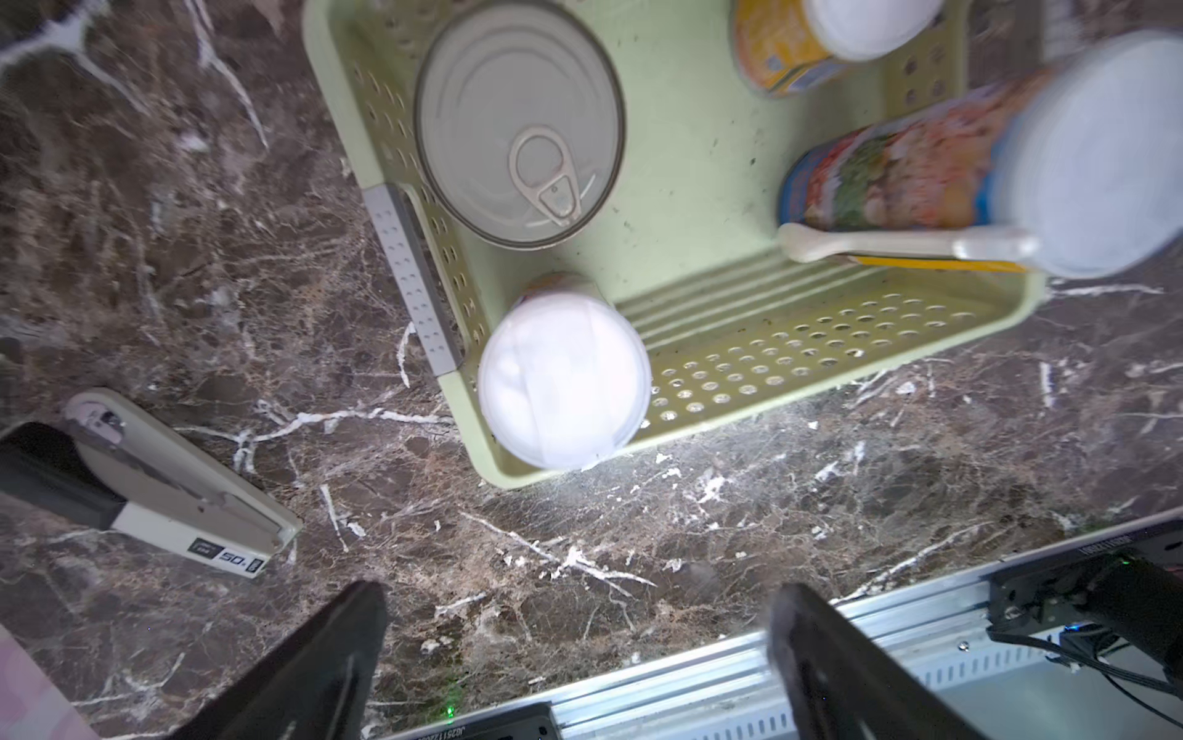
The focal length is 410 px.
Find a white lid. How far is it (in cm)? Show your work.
Pixel: (564, 378)
Opposite edges: (527, 462), (602, 302)
Apparent size = √((602 − 527)² + (462 − 302)²) = 177 px
Physical size ≈ 6.5 cm
Depth = focal length × physical size ÷ apparent size = 410 × 6.5 ÷ 177 = 15.1 cm
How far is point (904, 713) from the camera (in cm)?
6.3
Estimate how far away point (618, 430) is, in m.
0.159
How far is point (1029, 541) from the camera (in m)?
0.360
